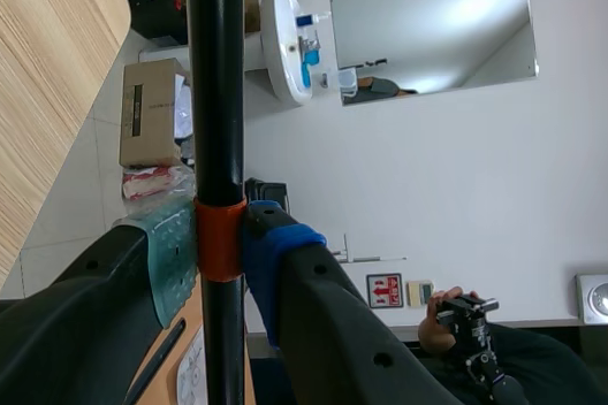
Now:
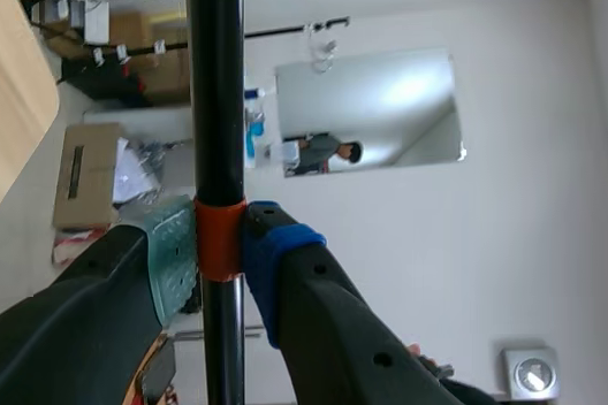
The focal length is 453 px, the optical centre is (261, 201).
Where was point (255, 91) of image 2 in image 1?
[308, 17]
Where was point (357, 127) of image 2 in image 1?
[421, 47]
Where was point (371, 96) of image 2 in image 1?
[435, 13]
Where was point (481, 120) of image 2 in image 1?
[560, 30]
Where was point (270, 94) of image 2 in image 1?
[324, 20]
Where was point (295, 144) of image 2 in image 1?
[352, 71]
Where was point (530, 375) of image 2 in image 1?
[605, 300]
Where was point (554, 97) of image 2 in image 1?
out of view
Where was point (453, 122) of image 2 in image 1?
[528, 35]
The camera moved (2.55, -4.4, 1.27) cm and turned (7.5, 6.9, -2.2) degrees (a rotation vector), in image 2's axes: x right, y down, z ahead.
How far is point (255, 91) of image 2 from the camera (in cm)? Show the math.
Same point in image 1: (308, 17)
Lens distortion: small
With the camera's turn undone = (308, 17) rotated by (-7.5, -6.9, 2.2) degrees = (258, 85)
Disparity in y = 85 - 91 = -6 px, too small to triangulate
Depth by eye ≈ 226.6 cm
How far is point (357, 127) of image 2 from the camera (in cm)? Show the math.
Same point in image 1: (421, 47)
Lens distortion: small
With the camera's turn undone = (421, 47) rotated by (-7.5, -6.9, 2.2) degrees = (362, 119)
Disparity in y = 119 - 127 = -8 px, too small to triangulate
Depth by eye ≈ 227.6 cm
